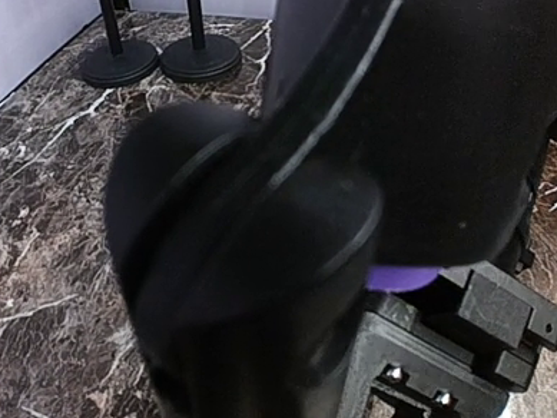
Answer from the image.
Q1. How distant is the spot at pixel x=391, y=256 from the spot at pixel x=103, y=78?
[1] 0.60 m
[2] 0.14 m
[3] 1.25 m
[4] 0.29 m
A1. 1

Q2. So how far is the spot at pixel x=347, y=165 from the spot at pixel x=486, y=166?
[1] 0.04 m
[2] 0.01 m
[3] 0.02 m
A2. 3

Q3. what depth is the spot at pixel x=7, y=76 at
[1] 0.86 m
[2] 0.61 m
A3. 2

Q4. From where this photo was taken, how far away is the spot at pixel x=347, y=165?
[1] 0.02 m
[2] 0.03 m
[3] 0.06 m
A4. 3

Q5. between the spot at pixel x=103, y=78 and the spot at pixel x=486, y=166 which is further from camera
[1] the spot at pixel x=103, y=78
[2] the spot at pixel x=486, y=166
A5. 1

